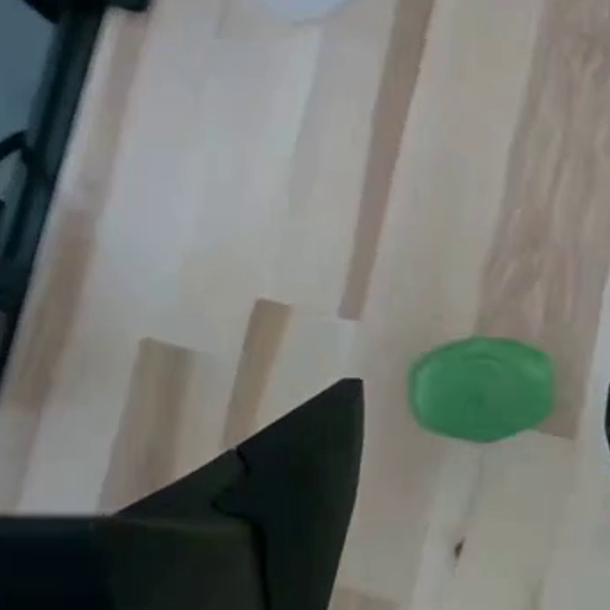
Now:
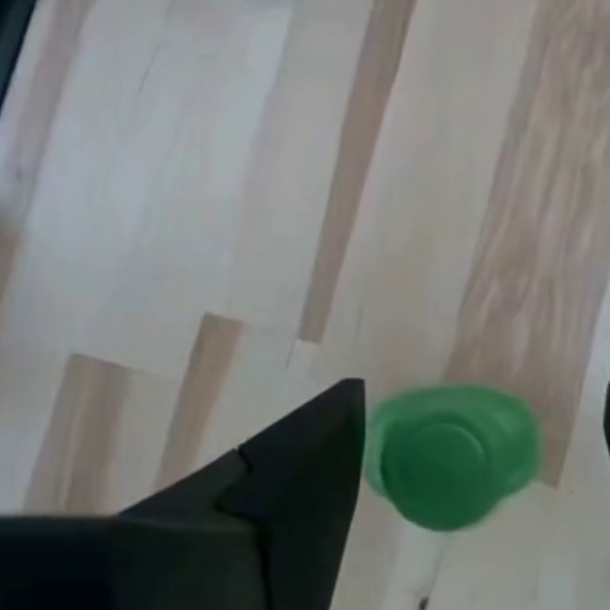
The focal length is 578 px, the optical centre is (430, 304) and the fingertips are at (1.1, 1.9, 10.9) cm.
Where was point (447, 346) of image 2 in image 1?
[472, 314]
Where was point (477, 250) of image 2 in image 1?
[496, 231]
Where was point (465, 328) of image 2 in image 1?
[487, 298]
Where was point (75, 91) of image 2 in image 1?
[136, 109]
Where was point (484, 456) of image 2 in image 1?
[516, 387]
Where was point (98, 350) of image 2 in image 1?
[165, 334]
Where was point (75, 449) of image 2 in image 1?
[148, 422]
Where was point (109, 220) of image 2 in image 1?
[170, 222]
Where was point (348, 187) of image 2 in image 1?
[378, 182]
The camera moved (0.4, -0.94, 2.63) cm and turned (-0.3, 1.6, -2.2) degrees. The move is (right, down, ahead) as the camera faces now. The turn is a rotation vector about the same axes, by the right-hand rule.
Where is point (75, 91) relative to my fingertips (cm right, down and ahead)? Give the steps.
Match in image 1: (136, 109)
Lens distortion: small
With the camera's turn undone = (136, 109) rotated by (0.3, -1.6, 2.2) degrees = (123, 91)
Shift in x = 123 - 75 = 48 px
Pixels from centre = 123 - 430 = -307 px
Depth = (focal length × move right - pixels from centre × move ahead) / shift = (578 × 0.4 - (-307) × 2.63) / 48 = (231.2 - (-807.41)) / 48 = 1038.61 / 48 = 21.6 cm
Right of the camera ≈ -13.4 cm
Down from the camera ≈ -8.1 cm
From the fingertips = (right, down, depth) - fingertips = (-13.4, -8.1, 21.6) - (1.1, 1.9, 10.9) = (-14.5, -10.0, 10.7) cm
Between the fingers? no
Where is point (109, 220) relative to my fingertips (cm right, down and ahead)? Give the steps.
Match in image 1: (170, 222)
Lens distortion: small
With the camera's turn undone = (170, 222) rotated by (0.3, -1.6, 2.2) degrees = (154, 207)
Shift in x = 154 - 109 = 45 px
Pixels from centre = 154 - 430 = -276 px
Depth = (focal length × move right - pixels from centre × move ahead) / shift = (578 × 0.4 - (-276) × 2.63) / 45 = (231.2 - (-725.88)) / 45 = 957.08 / 45 = 21.3 cm
Right of the camera ≈ -12.0 cm
Down from the camera ≈ -3.1 cm
From the fingertips = (right, down, depth) - fingertips = (-12.0, -3.1, 21.3) - (1.1, 1.9, 10.9) = (-13.1, -5.0, 10.4) cm
Between the fingers? no
